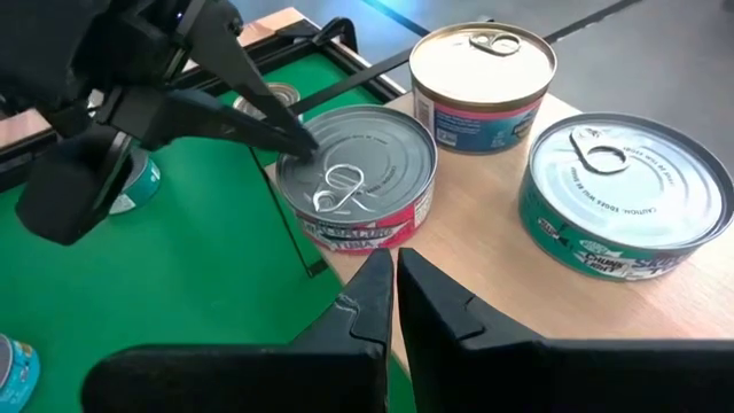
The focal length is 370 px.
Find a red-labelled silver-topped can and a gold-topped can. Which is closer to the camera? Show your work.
Red-labelled silver-topped can: pixel (357, 172), depth: about 19.4 cm
Gold-topped can: pixel (482, 69), depth: about 22.1 cm
Depths: 19.4 < 22.1
Closer: red-labelled silver-topped can
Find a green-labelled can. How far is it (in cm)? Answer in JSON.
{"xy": [619, 195], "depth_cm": 16.9}
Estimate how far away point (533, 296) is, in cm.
17.5
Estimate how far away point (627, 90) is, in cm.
172.7
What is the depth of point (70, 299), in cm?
37.0
